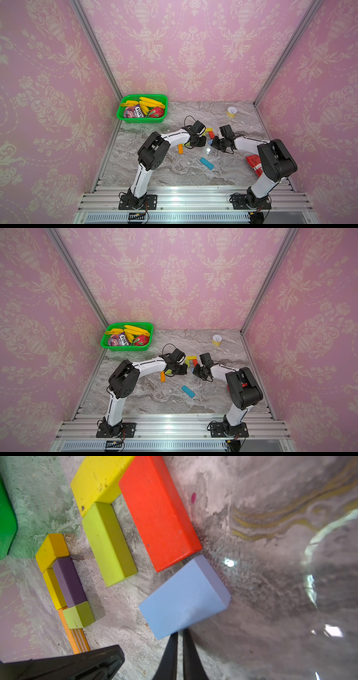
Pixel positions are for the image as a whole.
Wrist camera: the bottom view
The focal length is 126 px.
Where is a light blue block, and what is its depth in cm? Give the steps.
Location: (184, 597)
Edges: (168, 580), (197, 622)
Size in pixels = √((197 - 168)² + (622 - 580)²) = 51 px
True size ≈ 2.8 cm
Depth = focal length · true size / size in pixels = 126 · 2.8 / 51 = 6.9 cm
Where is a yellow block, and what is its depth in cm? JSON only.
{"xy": [99, 481], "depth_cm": 9.0}
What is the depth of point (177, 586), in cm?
7.3
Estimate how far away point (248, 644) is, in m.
0.07
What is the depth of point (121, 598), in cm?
13.2
